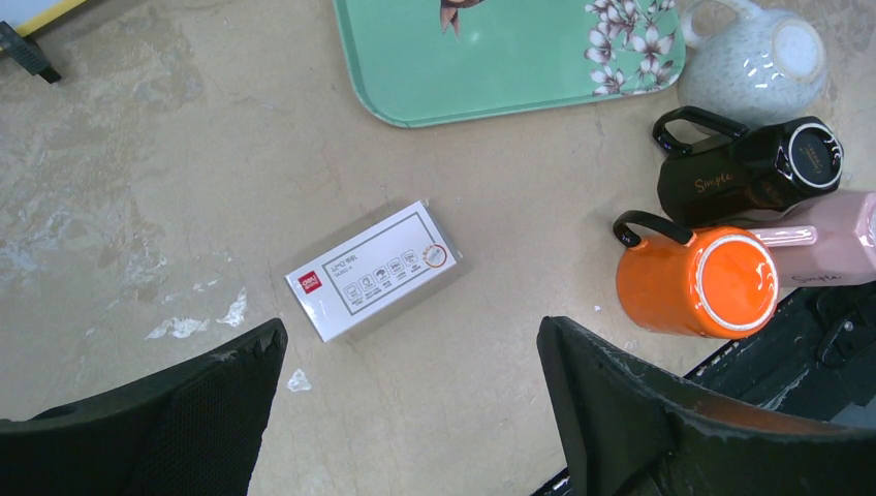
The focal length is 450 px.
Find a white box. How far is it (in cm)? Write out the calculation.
Position in the image: (378, 266)
Edges: (305, 309), (439, 230)
Apparent span = sqrt((439 - 305)^2 + (309 - 230)^2) = 156 px
Real span ≈ 11.0 cm
Depth = focal length * real span / apparent span = 450 * 11.0 / 156 = 31.7 cm
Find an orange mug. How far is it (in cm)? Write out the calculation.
Position in the image: (697, 278)
Edges: (683, 334), (701, 230)
Apparent span = sqrt((701 - 683)^2 + (334 - 230)^2) = 106 px
Real span ≈ 8.0 cm
Depth = focal length * real span / apparent span = 450 * 8.0 / 106 = 34.0 cm
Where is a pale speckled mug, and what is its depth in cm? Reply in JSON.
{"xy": [755, 71], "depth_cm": 34.5}
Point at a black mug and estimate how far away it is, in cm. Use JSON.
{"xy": [746, 173], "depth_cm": 32.1}
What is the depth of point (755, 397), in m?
0.404
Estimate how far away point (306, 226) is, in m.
0.343
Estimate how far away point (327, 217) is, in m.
0.347
